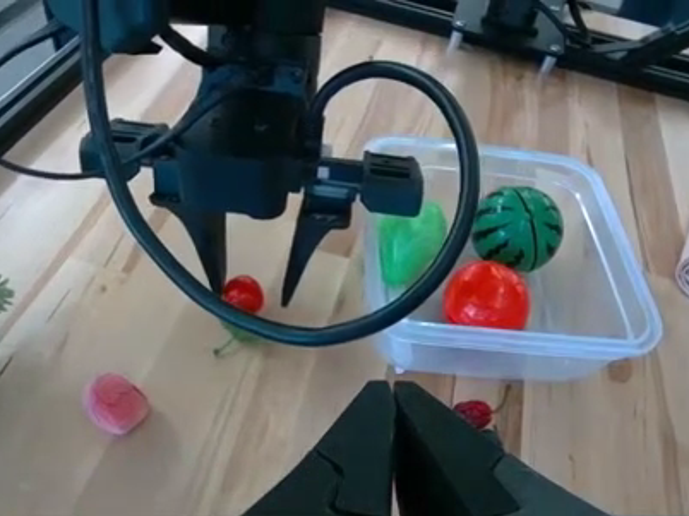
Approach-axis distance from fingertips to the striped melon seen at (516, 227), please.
9.7 inches
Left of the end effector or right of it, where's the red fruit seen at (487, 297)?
right
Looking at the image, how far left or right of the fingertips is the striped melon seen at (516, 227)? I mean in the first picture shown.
right: 3.6 inches
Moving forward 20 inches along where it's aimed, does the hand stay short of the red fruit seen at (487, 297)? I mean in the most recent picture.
nope
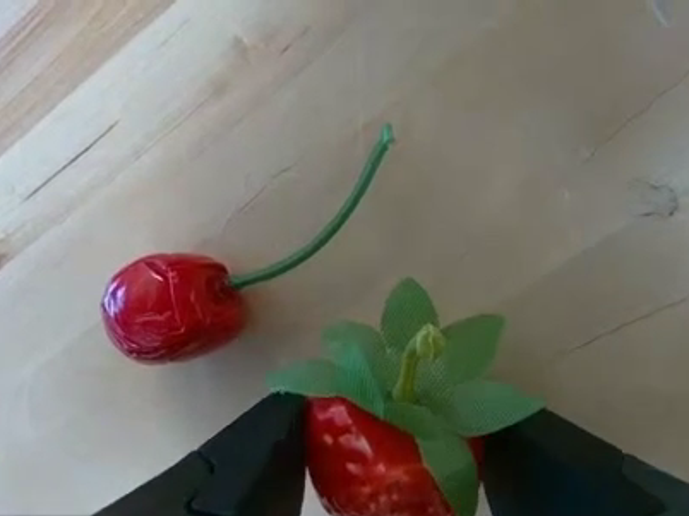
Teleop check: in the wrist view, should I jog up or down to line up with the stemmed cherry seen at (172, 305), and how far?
up: 0.9 inches
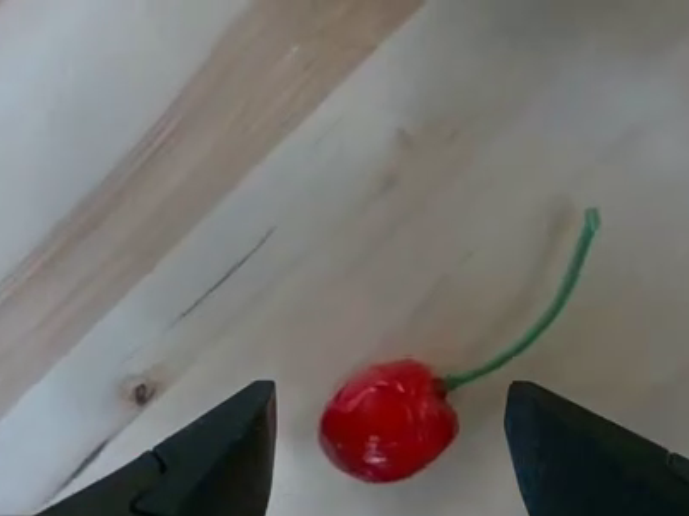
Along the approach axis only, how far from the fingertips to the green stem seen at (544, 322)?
0.4 inches
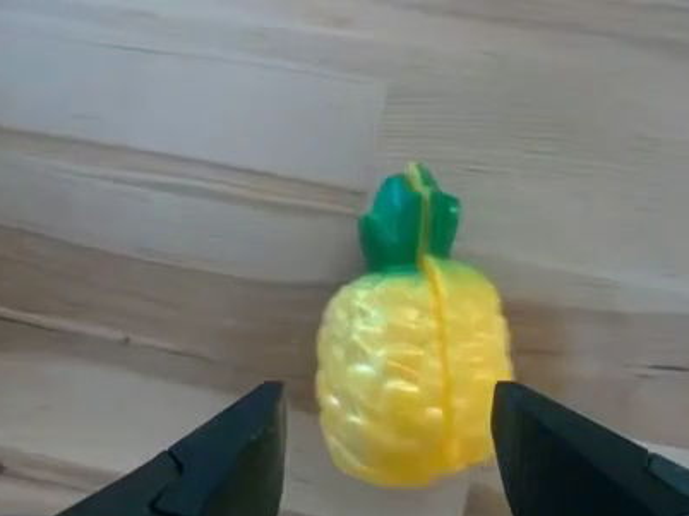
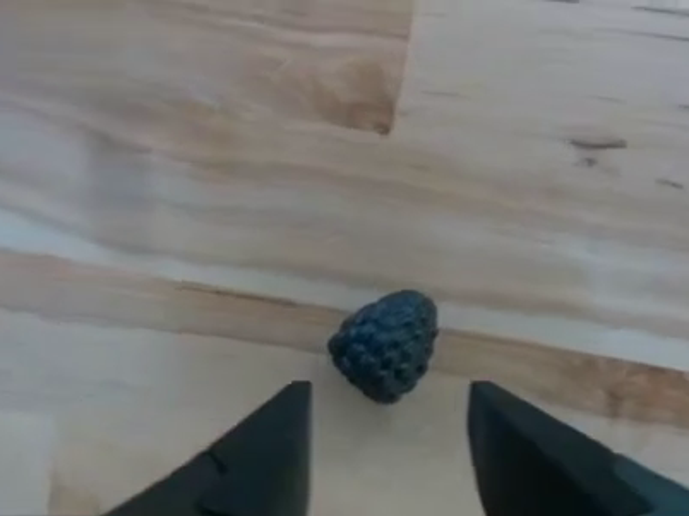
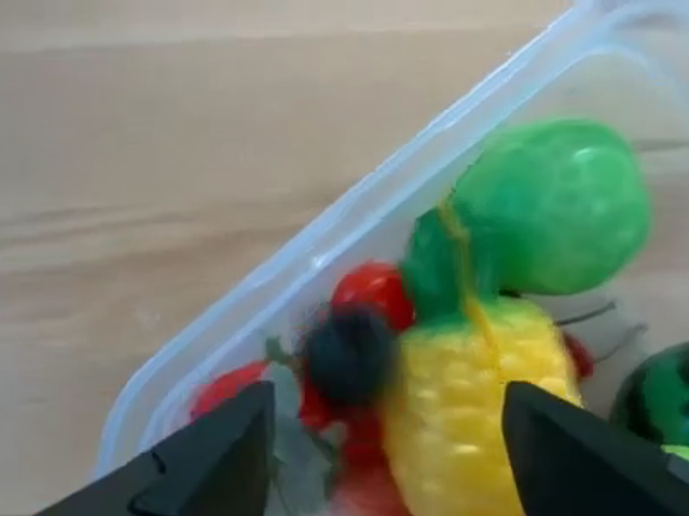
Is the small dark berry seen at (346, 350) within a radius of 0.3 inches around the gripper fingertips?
nope
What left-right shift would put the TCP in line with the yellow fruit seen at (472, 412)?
right: 0.6 inches
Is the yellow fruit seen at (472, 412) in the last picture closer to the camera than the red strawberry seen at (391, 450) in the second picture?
nope
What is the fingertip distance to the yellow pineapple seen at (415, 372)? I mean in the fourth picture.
0.5 inches
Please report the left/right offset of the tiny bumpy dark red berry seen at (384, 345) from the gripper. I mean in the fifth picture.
left: 0.1 inches
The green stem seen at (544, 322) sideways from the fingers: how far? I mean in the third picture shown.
right: 1.1 inches
